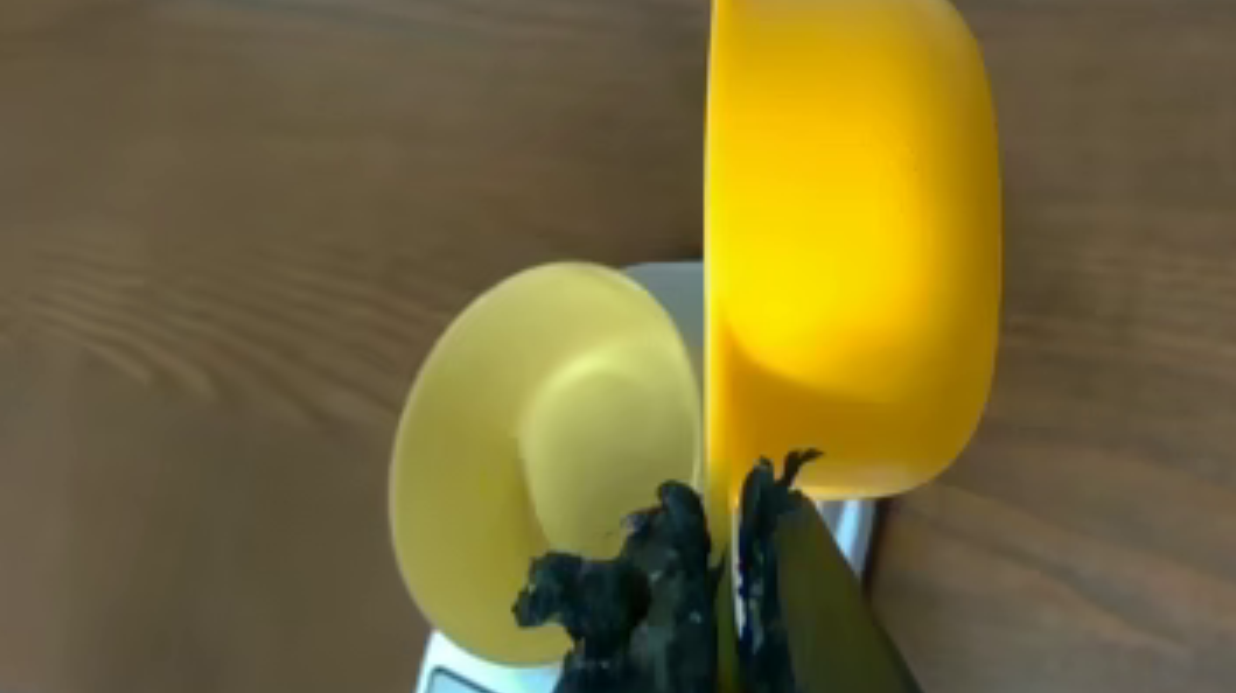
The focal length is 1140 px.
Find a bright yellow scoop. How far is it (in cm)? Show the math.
Pixel: (849, 127)
Edge pixels: (705, 232), (999, 232)
Size in the image = 999 − 705 = 294 px
Actual size ≈ 3.0 cm
Distance = focal length × actual size / size in the image = 1140 × 3.0 / 294 = 11.6 cm
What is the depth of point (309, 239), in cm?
56.7
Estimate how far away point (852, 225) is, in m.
0.108
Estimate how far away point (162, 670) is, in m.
0.514
